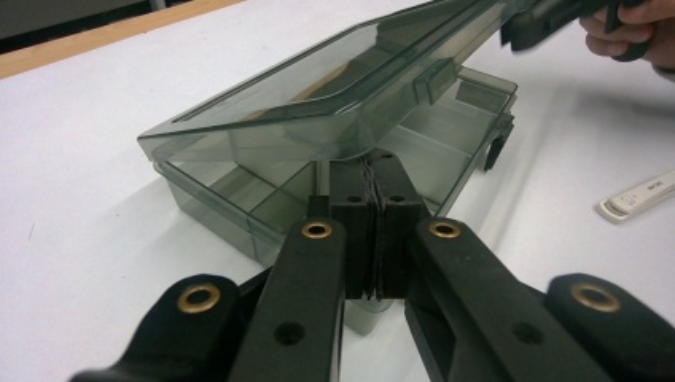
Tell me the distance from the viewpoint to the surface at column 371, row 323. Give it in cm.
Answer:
approx. 15 centimetres
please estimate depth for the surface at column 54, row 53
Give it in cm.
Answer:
approx. 35 centimetres
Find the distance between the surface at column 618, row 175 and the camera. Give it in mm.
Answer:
approx. 238 millimetres
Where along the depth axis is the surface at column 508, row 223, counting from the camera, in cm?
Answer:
approx. 20 centimetres
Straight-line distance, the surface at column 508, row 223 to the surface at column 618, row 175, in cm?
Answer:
approx. 11 centimetres
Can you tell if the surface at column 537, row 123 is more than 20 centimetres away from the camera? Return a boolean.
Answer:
true
